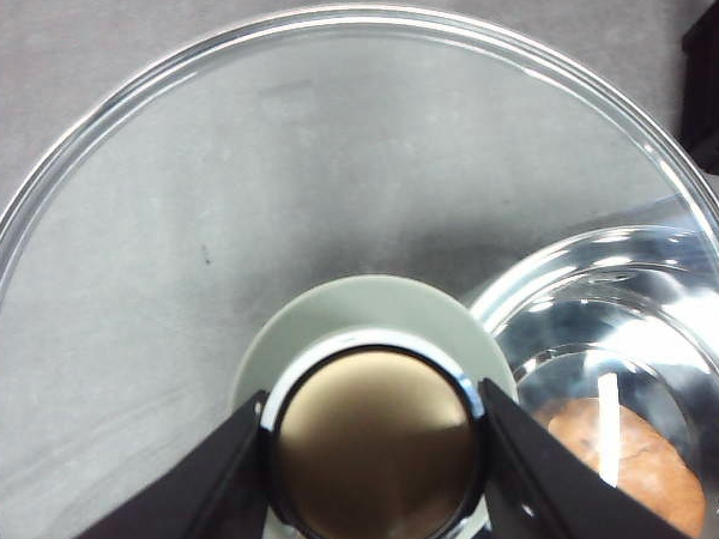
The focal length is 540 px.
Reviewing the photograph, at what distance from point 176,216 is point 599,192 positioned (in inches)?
13.05

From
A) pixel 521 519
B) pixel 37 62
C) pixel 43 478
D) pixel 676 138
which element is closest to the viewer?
pixel 521 519

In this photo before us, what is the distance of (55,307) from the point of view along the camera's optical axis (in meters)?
0.41

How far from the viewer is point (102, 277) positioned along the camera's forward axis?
41.9 centimetres

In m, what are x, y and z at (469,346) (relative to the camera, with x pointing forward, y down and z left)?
(0.130, 0.019, -0.026)

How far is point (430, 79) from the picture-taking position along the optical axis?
447 millimetres

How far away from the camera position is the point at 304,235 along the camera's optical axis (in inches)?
16.61

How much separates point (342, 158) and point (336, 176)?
1.6 cm

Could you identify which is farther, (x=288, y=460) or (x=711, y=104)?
(x=711, y=104)

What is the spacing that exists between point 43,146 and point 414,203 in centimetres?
29.6

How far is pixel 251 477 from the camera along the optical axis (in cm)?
10.2

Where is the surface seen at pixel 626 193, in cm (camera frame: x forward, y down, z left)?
(42.4, -6.0, -21.1)

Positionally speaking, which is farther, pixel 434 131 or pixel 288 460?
pixel 434 131

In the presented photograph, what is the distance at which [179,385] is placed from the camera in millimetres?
400

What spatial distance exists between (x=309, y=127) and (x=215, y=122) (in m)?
0.08

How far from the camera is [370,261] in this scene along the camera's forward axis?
1.364ft

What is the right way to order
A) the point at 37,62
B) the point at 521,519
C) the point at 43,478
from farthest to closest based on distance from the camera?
the point at 37,62, the point at 43,478, the point at 521,519

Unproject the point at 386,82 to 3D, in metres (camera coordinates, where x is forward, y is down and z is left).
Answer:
(0.448, -0.155, -0.022)

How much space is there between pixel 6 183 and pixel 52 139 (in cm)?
4.8

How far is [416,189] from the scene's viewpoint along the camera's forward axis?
1.403 ft

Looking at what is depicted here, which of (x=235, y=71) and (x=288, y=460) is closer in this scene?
(x=288, y=460)

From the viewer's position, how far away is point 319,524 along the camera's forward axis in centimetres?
10.1

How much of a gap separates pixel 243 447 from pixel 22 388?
14.91 inches
